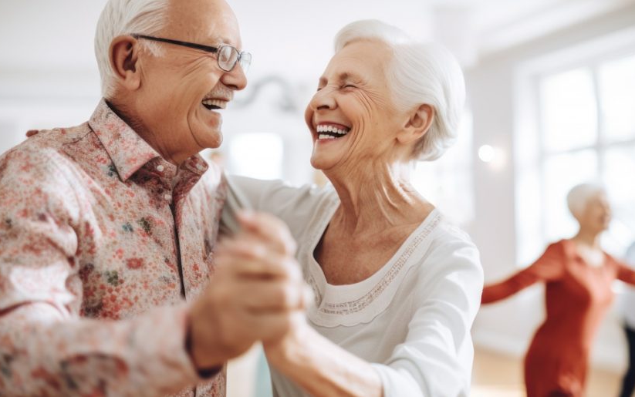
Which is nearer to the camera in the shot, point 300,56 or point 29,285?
point 29,285

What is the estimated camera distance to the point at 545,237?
27.3 ft

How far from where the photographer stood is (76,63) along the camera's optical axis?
966 cm

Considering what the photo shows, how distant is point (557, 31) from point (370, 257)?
7057mm

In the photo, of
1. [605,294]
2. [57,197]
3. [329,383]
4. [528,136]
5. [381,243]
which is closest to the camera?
[329,383]

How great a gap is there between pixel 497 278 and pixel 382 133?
7510 mm

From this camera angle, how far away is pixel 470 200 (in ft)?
30.7

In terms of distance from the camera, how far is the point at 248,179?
1772 millimetres

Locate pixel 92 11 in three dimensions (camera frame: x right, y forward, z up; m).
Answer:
(-2.44, 7.18, 2.04)

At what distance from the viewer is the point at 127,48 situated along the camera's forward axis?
1.26 m

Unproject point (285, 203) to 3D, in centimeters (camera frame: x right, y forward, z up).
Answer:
(-8, 170, -1)

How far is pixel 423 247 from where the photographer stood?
4.33ft

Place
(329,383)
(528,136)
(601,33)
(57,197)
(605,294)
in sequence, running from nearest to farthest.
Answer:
(329,383), (57,197), (605,294), (601,33), (528,136)

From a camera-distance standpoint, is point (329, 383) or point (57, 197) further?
point (57, 197)

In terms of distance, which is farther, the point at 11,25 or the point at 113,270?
the point at 11,25

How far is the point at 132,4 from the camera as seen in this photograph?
49.2 inches

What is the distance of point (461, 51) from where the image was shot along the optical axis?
5951 millimetres

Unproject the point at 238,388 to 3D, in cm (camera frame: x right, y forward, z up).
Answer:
(-79, 649, -192)

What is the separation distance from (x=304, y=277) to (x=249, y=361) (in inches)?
285

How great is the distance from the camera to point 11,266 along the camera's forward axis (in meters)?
0.87

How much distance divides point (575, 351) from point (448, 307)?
8.39ft

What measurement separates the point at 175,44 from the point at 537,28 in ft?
23.3

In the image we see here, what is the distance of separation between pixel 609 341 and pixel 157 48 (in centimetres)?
698
